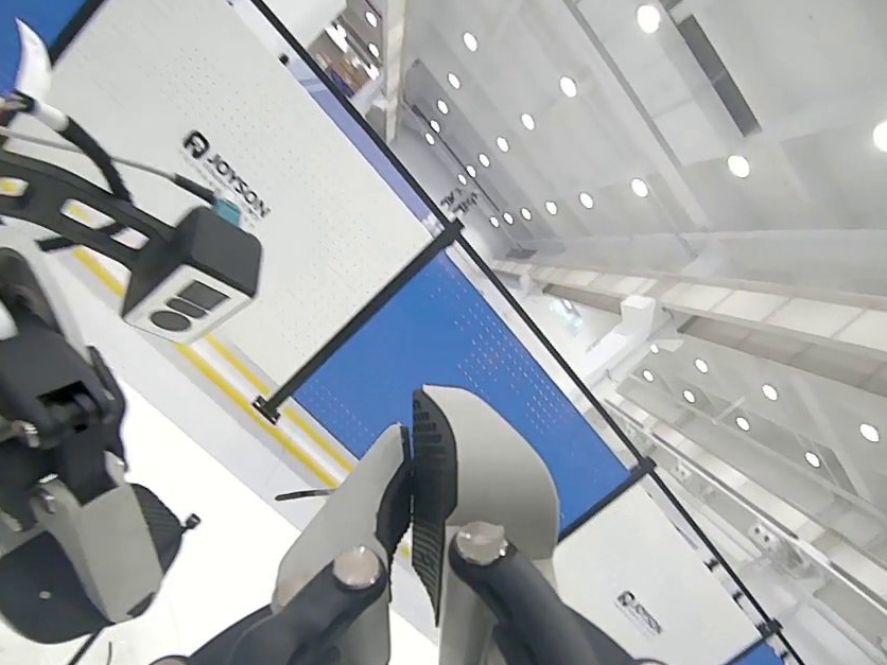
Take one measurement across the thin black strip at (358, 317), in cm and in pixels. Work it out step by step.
Real size ≈ 93.2 cm
Edge pixels: (263, 414), (456, 220)
Size in pixels = √((456 - 263)² + (414 - 220)²) = 274 px
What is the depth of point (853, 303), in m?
3.918
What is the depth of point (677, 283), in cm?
556.0
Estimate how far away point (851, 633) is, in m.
4.189
